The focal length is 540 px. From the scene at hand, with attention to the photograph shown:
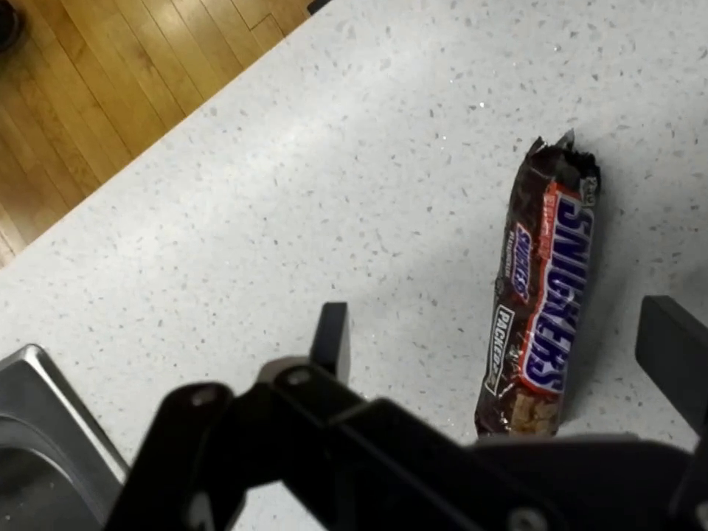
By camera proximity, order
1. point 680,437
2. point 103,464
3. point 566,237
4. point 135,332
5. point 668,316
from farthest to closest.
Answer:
point 103,464
point 135,332
point 680,437
point 566,237
point 668,316

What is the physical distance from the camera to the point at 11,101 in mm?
1381

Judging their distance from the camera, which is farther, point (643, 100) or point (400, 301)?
point (400, 301)

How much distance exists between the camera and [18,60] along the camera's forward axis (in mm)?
1345

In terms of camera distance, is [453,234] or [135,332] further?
[135,332]

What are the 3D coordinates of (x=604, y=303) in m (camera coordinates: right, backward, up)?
(0.102, -0.213, -0.016)

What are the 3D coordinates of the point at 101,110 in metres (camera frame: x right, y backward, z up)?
(-0.591, -1.309, 0.364)

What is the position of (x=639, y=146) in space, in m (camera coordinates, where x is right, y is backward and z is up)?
(0.108, -0.196, 0.045)

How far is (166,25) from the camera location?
3.964 feet

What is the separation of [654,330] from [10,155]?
5.293 ft

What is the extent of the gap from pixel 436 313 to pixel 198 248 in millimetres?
120

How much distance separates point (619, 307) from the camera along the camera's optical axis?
212mm

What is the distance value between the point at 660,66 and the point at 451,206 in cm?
9.2

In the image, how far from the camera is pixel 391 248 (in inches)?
9.32

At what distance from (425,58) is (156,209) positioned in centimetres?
14.8

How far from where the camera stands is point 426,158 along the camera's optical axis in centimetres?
22.3

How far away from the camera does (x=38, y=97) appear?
1353mm

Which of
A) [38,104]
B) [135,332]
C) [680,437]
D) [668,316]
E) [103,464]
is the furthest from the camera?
[38,104]

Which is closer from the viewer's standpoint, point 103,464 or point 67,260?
point 67,260

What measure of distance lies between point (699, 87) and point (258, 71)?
175 millimetres

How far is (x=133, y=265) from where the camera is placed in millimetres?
283

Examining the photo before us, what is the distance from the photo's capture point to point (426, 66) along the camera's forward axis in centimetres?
21.4

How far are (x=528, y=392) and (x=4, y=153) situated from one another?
1579mm
